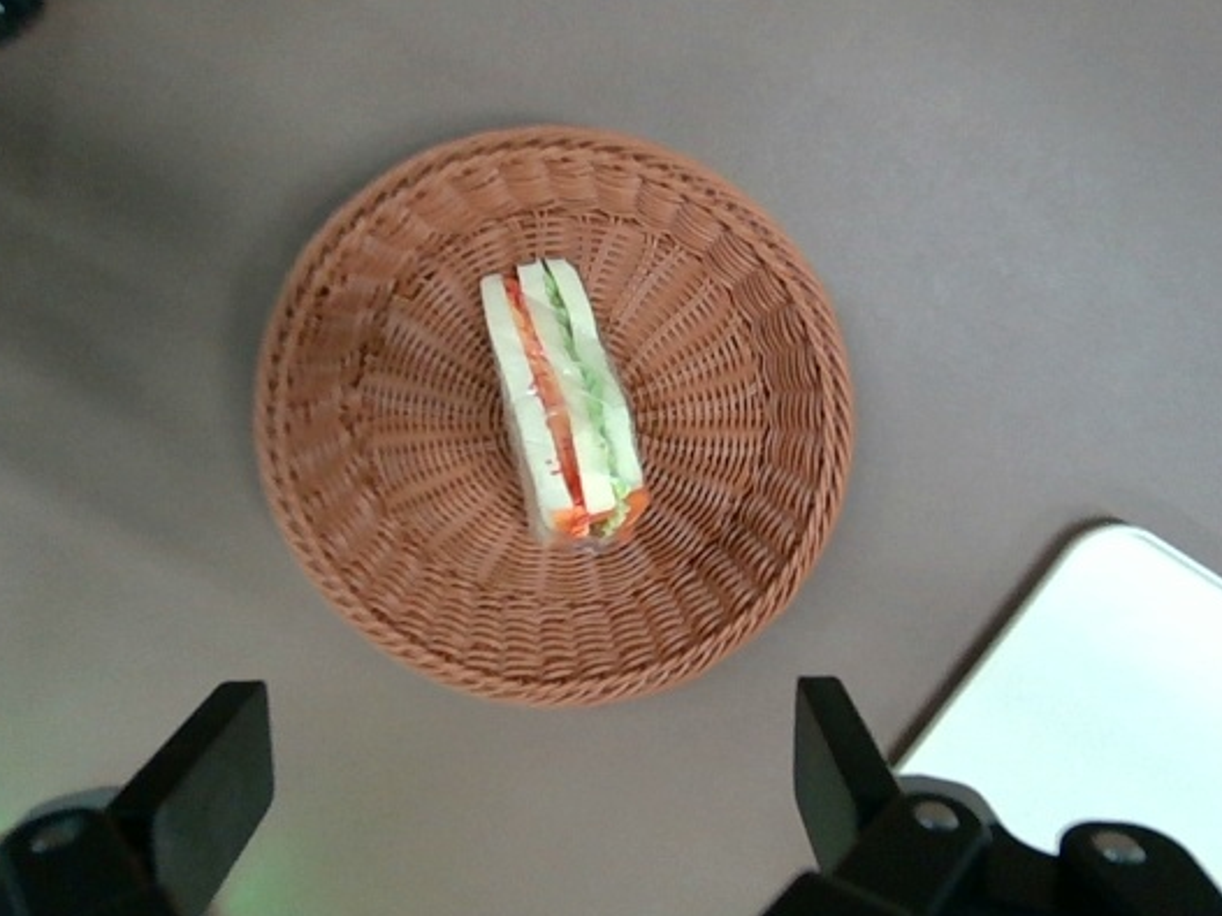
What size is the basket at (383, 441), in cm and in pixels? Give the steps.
True span ≈ 29.0 cm
Edges: (256, 416), (852, 416)
Span in pixels = 852 - 256 = 596 px
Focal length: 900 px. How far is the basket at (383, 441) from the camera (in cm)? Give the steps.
Depth = focal length * true span / span in pixels = 900 * 29.0 / 596 = 43.8 cm
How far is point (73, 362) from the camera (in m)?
0.483
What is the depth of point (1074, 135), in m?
0.463
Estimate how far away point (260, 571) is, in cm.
51.4
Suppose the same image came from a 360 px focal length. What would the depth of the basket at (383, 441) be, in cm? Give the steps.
Depth = focal length * true span / span in pixels = 360 * 29.0 / 596 = 17.5 cm
